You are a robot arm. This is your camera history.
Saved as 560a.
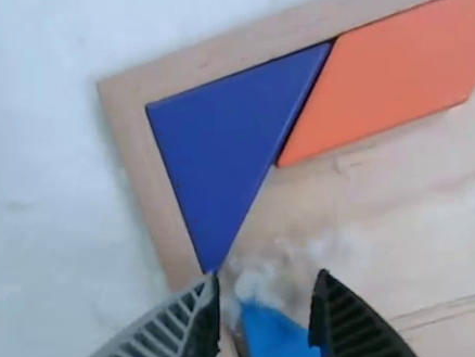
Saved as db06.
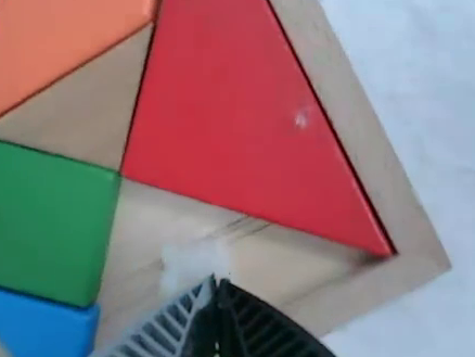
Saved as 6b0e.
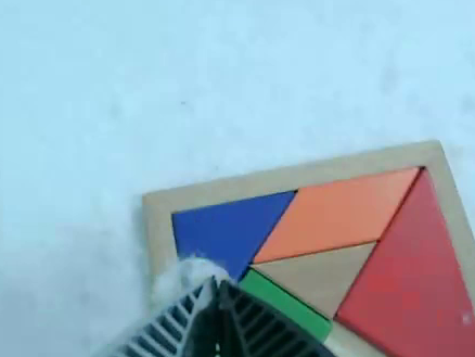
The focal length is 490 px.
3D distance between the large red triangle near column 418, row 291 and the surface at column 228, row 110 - 9.2 cm
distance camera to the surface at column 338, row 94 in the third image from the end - 11.5 cm
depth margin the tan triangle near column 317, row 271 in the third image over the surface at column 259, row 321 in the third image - 5.2 cm
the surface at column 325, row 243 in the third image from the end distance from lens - 12.6 cm
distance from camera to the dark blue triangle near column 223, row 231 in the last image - 16.6 cm
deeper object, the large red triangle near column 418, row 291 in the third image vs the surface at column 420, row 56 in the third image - the surface at column 420, row 56 in the third image
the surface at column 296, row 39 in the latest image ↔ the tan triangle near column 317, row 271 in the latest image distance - 9.0 cm
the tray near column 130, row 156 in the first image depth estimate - 12.0 cm
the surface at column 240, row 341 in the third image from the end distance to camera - 12.9 cm
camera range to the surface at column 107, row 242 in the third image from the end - 12.7 cm
